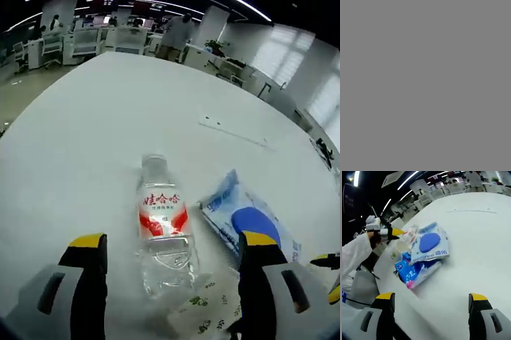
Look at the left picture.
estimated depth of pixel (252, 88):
97 inches
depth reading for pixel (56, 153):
8 inches
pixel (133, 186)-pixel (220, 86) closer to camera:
pixel (133, 186)
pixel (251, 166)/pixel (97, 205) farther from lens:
pixel (251, 166)
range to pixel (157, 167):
7 inches
